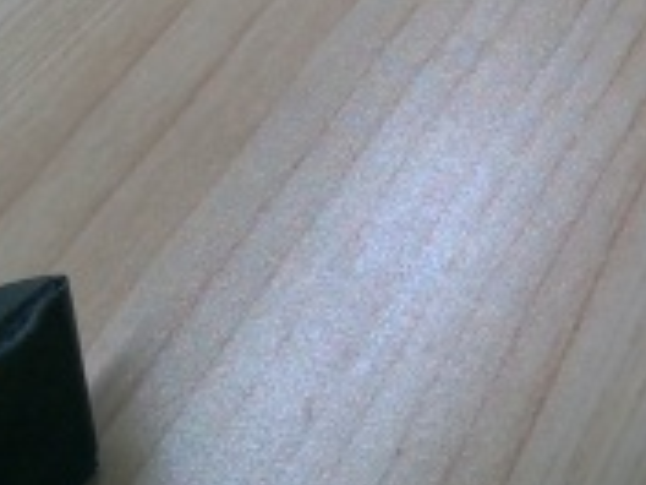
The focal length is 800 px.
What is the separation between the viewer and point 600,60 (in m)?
0.117

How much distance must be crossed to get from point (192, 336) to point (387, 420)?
0.027 meters

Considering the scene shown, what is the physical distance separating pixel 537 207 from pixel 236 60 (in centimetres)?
4.9

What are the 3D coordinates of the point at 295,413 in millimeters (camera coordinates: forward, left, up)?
(97, 3, -21)

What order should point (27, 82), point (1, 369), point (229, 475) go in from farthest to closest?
point (27, 82) > point (229, 475) > point (1, 369)

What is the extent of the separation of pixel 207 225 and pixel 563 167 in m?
0.049

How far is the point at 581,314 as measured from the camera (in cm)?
9.9

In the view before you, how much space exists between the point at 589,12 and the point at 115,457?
93 mm

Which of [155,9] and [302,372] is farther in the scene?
[155,9]

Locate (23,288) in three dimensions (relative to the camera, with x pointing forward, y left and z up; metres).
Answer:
(0.083, 0.029, -0.005)

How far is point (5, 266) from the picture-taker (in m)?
0.110

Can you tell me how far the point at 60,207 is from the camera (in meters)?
0.114

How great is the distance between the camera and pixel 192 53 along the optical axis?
0.124m

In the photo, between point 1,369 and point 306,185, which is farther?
point 306,185

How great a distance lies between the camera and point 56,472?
8.1 centimetres

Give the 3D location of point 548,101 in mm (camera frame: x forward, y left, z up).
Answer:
(114, -33, 20)

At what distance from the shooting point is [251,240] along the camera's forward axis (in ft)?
0.355

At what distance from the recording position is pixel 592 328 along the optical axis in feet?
0.320

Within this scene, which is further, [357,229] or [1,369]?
[357,229]

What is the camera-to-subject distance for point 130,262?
109 mm

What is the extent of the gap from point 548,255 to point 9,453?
0.221ft

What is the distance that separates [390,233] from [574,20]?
0.046 meters

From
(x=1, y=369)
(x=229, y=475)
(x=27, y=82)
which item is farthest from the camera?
(x=27, y=82)
